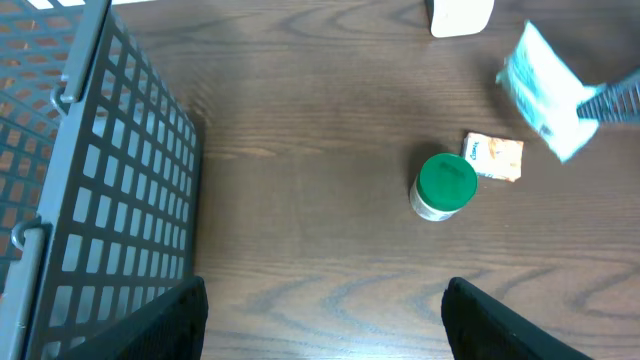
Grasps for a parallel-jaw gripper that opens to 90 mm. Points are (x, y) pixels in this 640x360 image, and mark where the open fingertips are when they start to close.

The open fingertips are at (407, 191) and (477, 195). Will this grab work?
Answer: Yes

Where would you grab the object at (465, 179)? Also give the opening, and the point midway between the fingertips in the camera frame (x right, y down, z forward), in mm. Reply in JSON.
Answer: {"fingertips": [[414, 165], [470, 211]], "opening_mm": 85, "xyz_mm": [145, 9, 395]}

